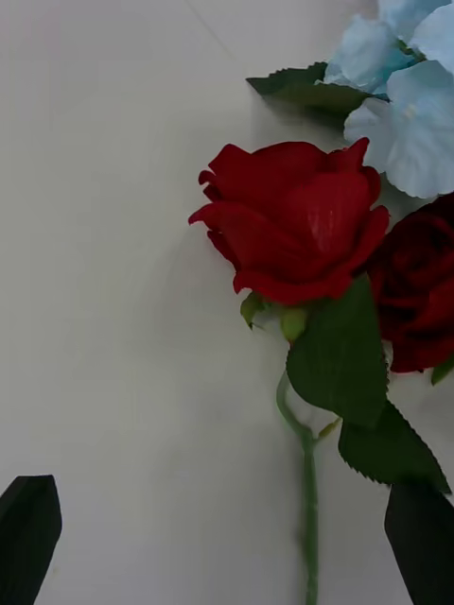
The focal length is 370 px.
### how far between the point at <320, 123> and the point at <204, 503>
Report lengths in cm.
About 21.6 centimeters.

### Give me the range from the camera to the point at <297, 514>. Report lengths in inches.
Roughly 7.7 inches from the viewpoint.

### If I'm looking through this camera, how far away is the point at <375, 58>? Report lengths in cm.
Estimated at 16.5 centimeters.

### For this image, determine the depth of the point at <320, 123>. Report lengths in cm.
It's roughly 21.0 centimeters from the lens.

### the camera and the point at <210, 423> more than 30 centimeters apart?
no

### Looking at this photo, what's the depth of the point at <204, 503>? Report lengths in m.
It's about 0.187 meters away.

